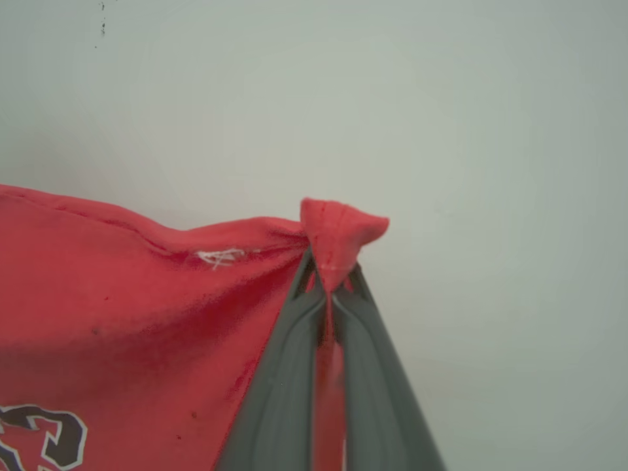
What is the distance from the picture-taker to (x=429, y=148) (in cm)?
34.8

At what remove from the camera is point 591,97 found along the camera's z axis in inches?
11.69

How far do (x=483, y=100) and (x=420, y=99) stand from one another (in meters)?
0.065

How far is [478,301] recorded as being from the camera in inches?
14.21

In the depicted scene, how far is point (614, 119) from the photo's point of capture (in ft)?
0.961

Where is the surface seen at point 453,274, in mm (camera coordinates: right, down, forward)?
(158, 44, 356)

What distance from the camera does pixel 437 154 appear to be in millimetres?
344

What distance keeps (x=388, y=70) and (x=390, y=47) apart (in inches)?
0.95

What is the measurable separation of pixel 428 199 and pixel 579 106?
172mm

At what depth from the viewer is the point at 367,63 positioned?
350 mm

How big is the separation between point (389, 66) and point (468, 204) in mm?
174

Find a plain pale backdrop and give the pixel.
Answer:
[530,130]

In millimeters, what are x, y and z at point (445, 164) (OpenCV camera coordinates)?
(143, -78, 341)

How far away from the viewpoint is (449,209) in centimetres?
34.2

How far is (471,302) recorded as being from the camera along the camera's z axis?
0.363 meters
